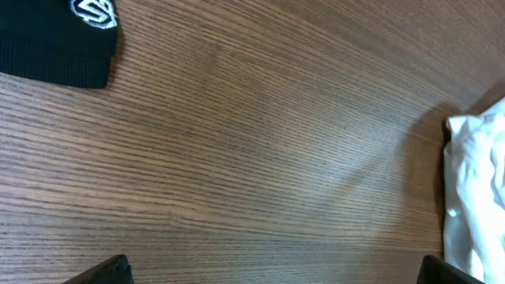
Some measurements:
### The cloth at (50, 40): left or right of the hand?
left

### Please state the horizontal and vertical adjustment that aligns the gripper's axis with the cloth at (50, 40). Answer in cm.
8.6cm to the left, 6.6cm up

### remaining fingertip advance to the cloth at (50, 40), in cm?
5.0cm

